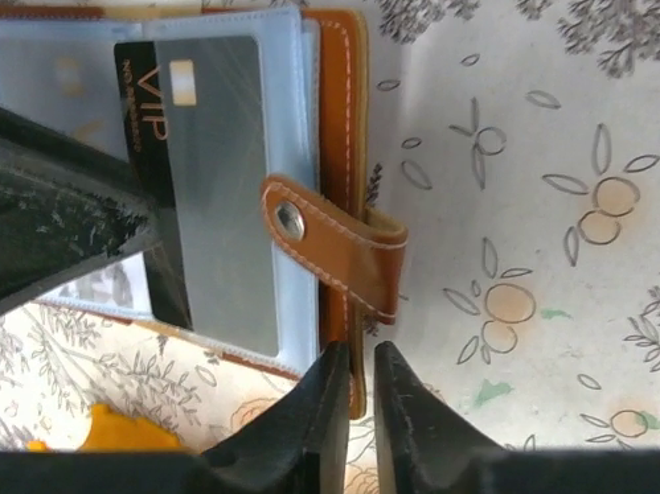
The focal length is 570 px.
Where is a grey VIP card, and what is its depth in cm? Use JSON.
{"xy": [208, 65], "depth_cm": 14.1}
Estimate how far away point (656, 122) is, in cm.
12.3
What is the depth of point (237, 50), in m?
0.134
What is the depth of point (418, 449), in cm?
7.8
